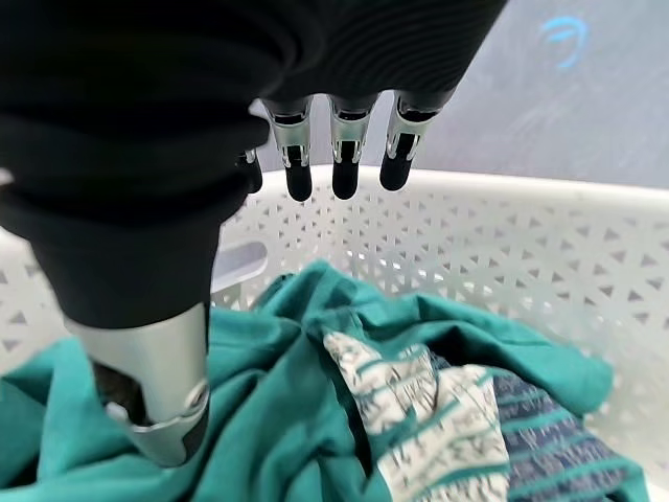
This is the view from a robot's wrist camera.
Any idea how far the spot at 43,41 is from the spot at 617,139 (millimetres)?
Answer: 425
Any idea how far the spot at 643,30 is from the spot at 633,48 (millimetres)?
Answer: 14
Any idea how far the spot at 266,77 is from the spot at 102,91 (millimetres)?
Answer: 24
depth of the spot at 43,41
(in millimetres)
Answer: 37
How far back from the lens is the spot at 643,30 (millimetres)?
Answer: 269
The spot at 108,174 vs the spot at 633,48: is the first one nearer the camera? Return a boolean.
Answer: True
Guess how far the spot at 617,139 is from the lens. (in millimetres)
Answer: 309
